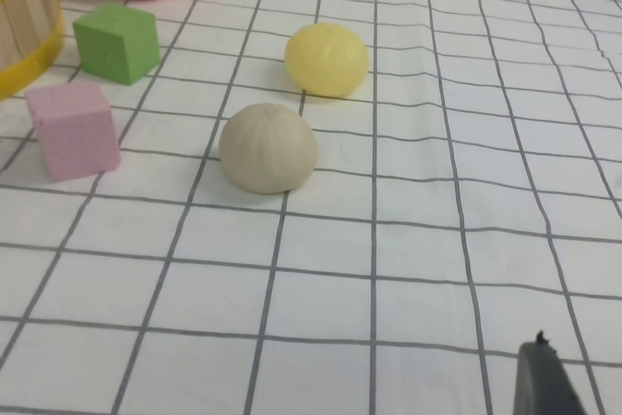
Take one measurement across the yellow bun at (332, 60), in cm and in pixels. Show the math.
Actual size ≈ 5.7 cm
Edge pixels: (284, 54), (369, 65)
Apparent size = √((369 − 284)² + (65 − 54)²) = 86 px
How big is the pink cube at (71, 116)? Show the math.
Actual size ≈ 4.8 cm
Edge pixels: (63, 84), (86, 176)
Apparent size = √((86 − 63)² + (176 − 84)²) = 95 px
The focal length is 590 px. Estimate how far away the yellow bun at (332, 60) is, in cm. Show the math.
Depth = focal length × actual size ÷ apparent size = 590 × 5.7 ÷ 86 = 39.1 cm
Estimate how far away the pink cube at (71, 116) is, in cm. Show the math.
Depth = focal length × actual size ÷ apparent size = 590 × 4.8 ÷ 95 = 29.8 cm
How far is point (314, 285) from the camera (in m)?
0.282
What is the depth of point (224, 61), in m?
0.417
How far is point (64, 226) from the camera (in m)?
0.288
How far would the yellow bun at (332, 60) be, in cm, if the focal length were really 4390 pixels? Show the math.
Depth = focal length × actual size ÷ apparent size = 4390 × 5.7 ÷ 86 = 291.0 cm
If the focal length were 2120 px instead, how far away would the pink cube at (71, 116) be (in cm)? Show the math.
Depth = focal length × actual size ÷ apparent size = 2120 × 4.8 ÷ 95 = 107.1 cm
